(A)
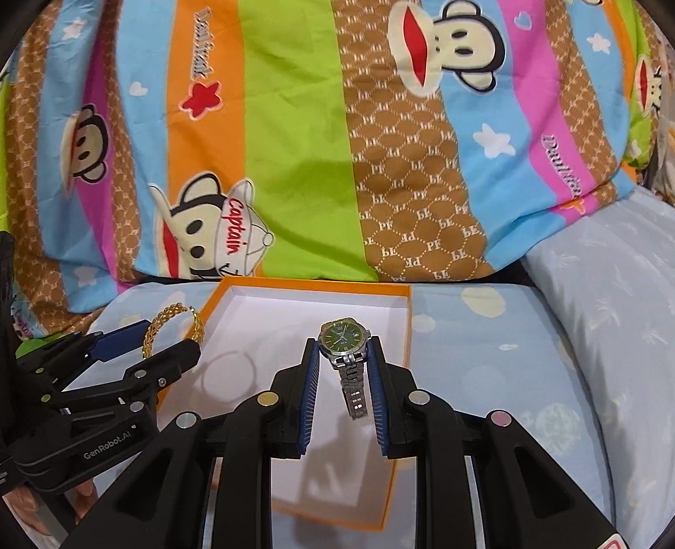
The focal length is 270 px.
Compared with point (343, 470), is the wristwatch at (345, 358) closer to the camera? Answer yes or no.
Yes.

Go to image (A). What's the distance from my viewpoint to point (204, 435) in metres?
0.063 m.

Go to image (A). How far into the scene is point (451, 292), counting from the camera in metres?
0.274 m.

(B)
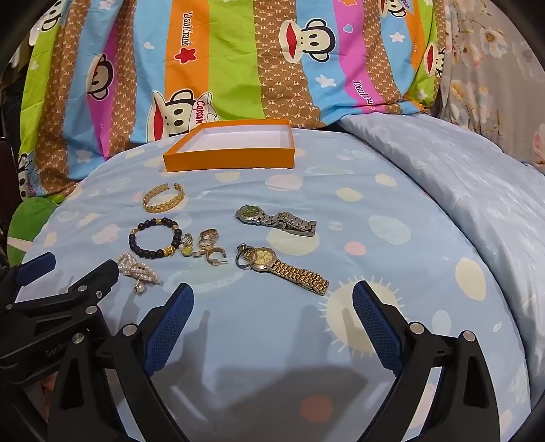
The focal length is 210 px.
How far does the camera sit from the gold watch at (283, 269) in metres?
0.164 m.

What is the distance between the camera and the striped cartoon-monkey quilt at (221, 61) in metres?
0.467 m.

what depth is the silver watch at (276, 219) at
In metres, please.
0.204 m.

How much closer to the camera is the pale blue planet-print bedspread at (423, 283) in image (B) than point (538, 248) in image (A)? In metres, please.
0.105 m.

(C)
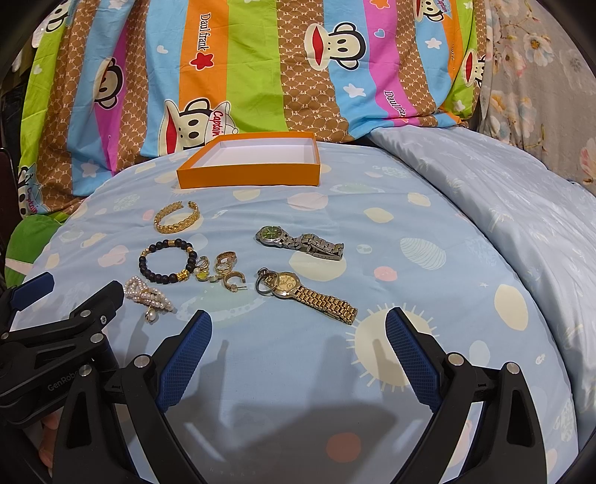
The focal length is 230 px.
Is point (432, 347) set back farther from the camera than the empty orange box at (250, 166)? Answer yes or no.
No.

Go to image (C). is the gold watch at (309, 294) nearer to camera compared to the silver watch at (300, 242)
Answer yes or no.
Yes.

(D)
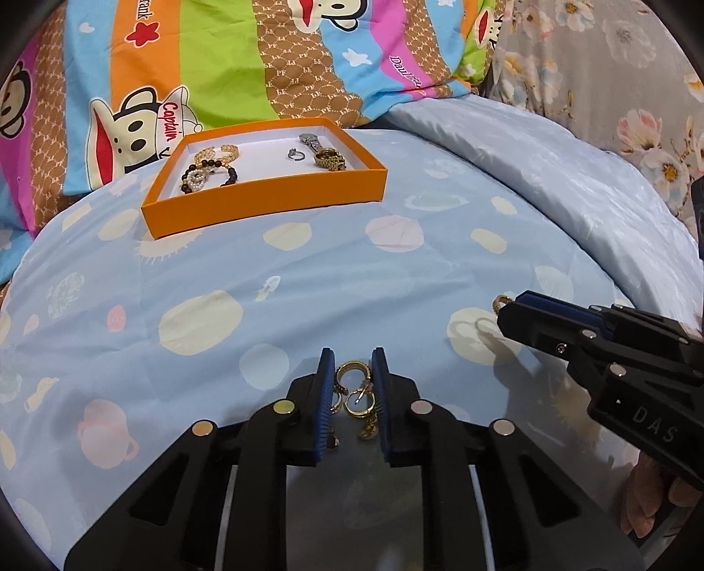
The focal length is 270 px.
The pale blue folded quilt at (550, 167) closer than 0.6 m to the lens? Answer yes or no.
Yes.

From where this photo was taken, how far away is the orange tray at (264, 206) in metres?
0.200 m.

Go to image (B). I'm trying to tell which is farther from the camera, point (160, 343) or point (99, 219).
Point (99, 219).

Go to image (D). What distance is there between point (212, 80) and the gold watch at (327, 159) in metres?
0.293 m.

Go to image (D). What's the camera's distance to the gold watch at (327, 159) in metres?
0.267 m.

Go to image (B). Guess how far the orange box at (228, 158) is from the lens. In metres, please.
0.299 m.

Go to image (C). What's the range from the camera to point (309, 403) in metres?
0.111 m.

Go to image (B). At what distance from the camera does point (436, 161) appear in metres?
0.285 m.

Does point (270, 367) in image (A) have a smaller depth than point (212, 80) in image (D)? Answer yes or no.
Yes.

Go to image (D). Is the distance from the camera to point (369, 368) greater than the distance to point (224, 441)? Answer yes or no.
Yes.

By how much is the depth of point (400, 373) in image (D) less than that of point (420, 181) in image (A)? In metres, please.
0.193 m.

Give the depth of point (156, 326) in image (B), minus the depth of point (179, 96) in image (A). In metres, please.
-0.235 m.

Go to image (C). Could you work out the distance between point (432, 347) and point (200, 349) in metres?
0.103 m.

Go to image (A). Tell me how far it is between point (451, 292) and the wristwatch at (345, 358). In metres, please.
0.196 m.

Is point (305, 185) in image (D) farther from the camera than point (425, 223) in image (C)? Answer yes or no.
No.

